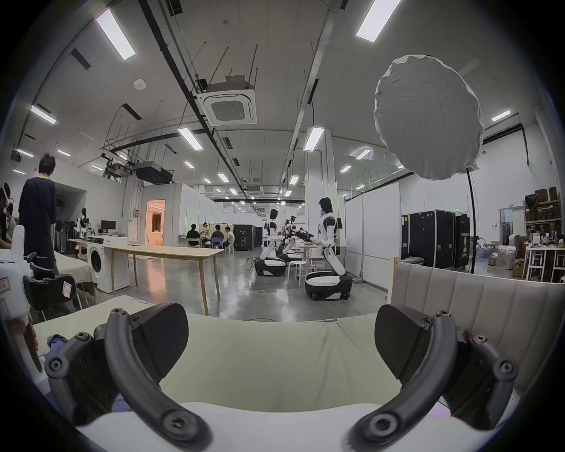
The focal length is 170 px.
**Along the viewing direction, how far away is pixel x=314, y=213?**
Maybe 5897 millimeters.

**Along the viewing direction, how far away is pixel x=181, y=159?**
Maybe 7499 millimeters.

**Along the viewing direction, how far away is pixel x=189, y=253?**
Maybe 1735 millimeters.

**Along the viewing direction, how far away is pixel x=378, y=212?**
Maybe 2621 millimeters.

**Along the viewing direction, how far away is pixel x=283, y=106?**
Maybe 4609 millimeters.

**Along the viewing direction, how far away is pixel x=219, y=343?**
Maybe 624 millimeters.

